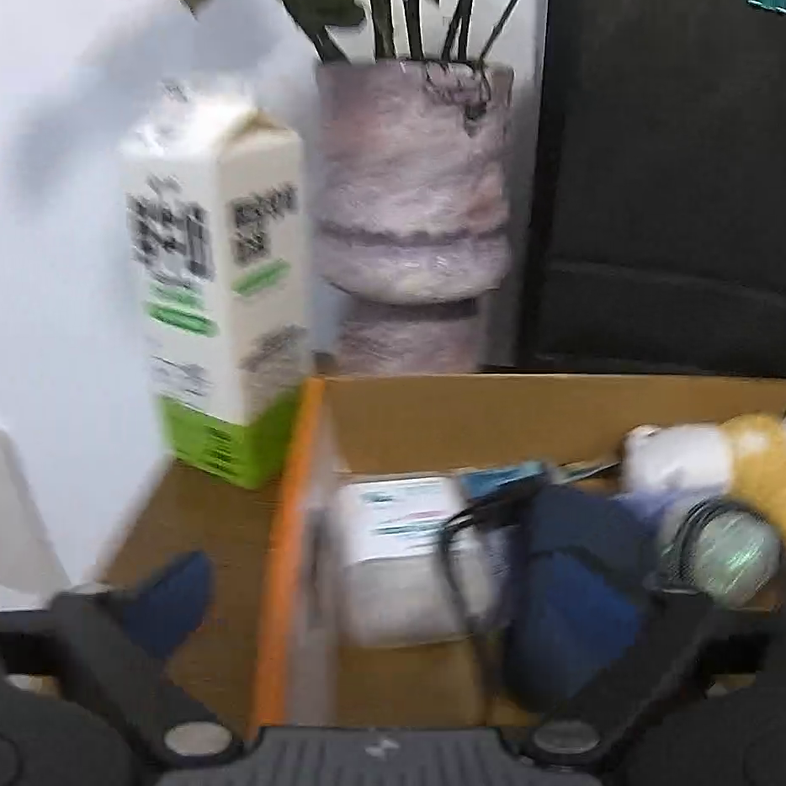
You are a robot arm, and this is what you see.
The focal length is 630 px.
[request] Could you estimate the x, y, z coordinates of the flower vase relative to the camera? I'd like them in inches, and the axes are x right, y up, z backward.
[reply] (0.6, 4.3, -14.0)
